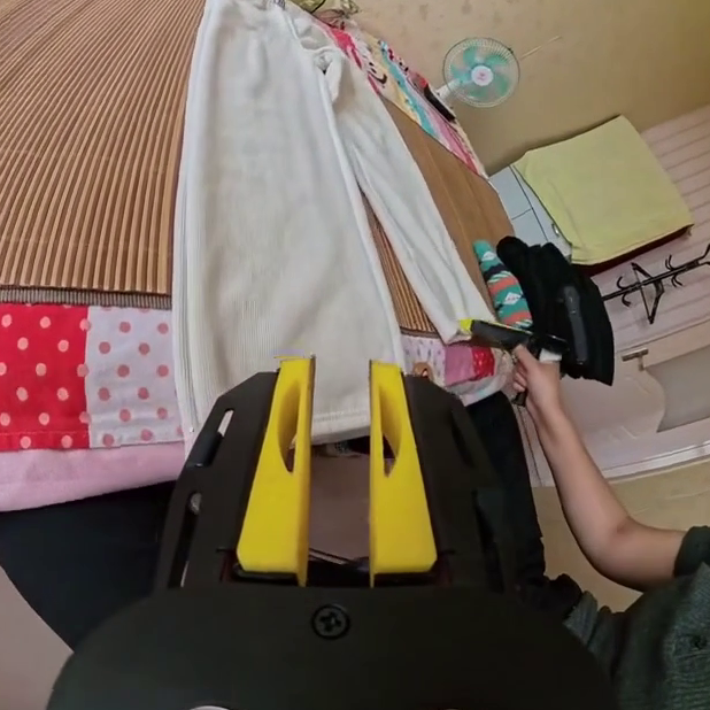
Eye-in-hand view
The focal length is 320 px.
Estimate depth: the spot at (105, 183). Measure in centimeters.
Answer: about 24.7 centimeters
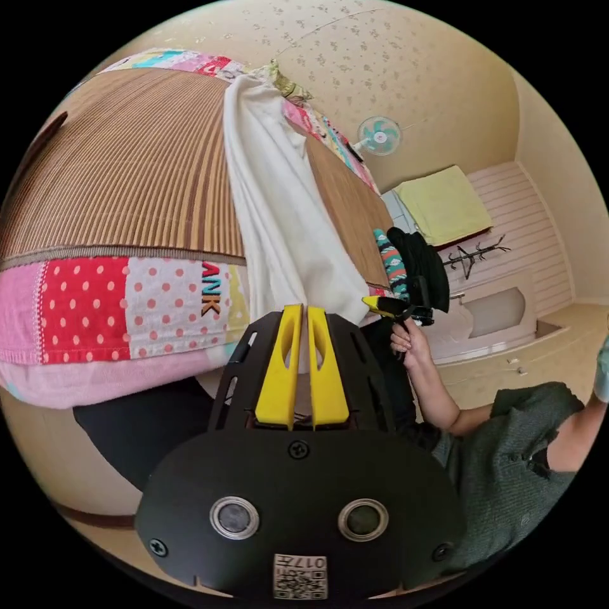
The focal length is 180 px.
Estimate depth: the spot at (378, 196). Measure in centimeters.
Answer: about 116.4 centimeters
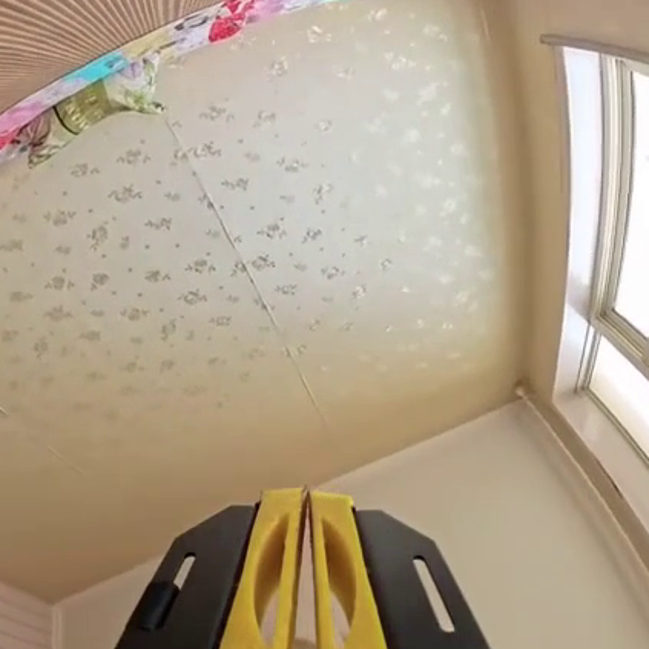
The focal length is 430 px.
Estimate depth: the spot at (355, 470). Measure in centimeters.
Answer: about 267.3 centimeters
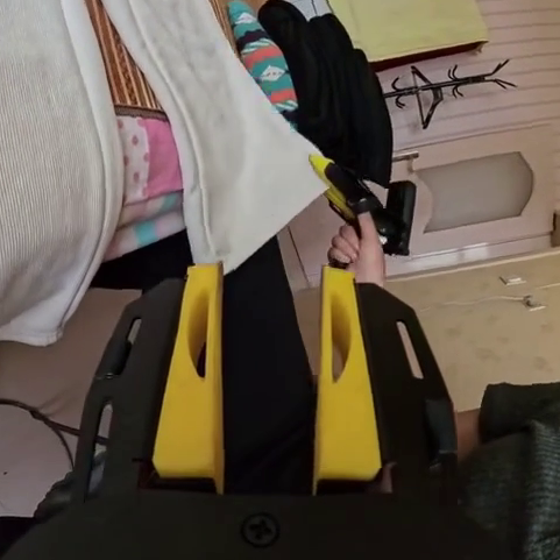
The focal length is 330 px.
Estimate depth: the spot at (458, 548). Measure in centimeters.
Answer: about 4.2 centimeters
